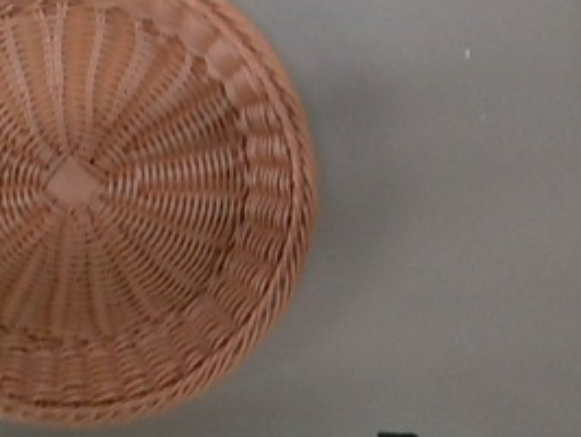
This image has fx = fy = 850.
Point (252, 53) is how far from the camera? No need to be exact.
Estimated at 0.47 m.
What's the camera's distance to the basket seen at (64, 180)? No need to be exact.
0.52 m or so.
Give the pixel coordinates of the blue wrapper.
I'd need a view that shows the blue wrapper, and this one doesn't.
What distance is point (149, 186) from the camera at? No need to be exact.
The depth is 0.53 m.
